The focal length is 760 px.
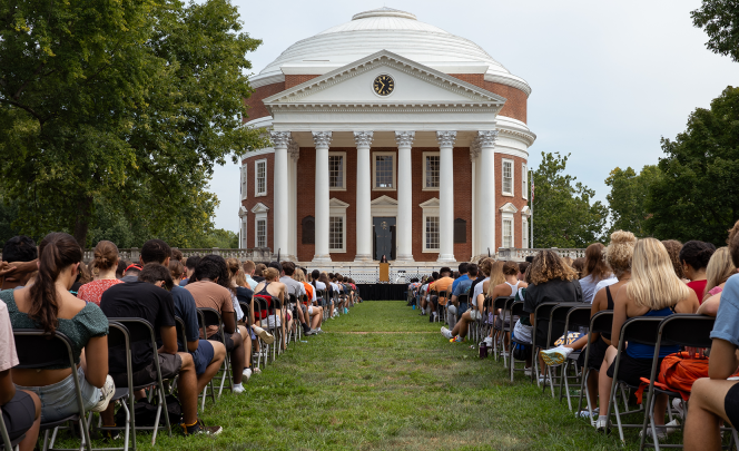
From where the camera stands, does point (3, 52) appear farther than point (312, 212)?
No

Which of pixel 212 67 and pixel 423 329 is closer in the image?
pixel 423 329

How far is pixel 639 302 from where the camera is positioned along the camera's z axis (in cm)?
631

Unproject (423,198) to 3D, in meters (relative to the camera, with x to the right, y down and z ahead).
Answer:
(4.08, -2.01, 57.24)

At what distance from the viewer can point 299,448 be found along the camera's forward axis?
6445 millimetres

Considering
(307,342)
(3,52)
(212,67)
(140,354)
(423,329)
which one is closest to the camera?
(140,354)

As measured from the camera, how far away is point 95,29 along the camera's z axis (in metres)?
22.8

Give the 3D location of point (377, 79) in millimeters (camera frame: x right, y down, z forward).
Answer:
(557, -9631, 50371)

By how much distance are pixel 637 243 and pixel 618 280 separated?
121cm

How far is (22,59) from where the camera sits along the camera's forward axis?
76.6 feet

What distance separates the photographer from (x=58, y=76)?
78.6 feet

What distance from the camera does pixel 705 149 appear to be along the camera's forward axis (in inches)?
1777

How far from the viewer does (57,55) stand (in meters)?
23.0

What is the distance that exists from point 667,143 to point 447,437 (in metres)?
44.7

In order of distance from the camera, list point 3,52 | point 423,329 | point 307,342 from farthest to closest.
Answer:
point 3,52 → point 423,329 → point 307,342

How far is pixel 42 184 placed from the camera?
28.3m

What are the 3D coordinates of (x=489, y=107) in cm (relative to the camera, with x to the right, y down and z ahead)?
(784, -773, 4976)

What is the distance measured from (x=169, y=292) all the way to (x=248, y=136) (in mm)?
28009

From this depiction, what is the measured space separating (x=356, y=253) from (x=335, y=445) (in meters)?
45.8

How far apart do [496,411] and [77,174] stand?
72.1 feet

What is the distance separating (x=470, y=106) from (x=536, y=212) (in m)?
26.9

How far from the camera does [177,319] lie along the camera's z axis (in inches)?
271

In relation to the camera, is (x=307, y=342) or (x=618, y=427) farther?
(x=307, y=342)
